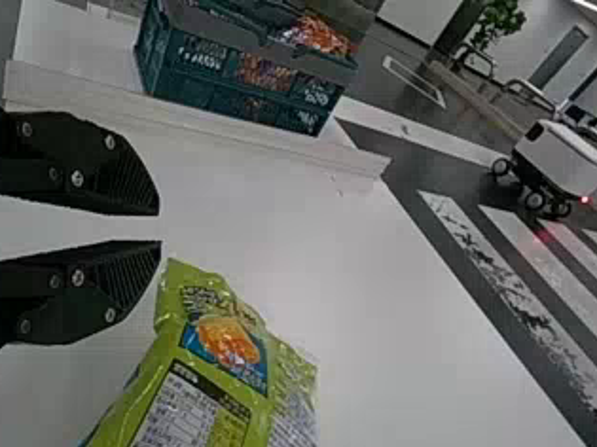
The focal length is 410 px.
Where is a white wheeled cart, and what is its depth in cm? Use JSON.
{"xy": [560, 165], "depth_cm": 375.5}
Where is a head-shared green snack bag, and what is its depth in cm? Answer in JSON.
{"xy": [218, 396], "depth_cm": 23.6}
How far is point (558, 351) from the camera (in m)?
2.204
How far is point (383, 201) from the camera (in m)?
0.723
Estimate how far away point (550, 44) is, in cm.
1137.0
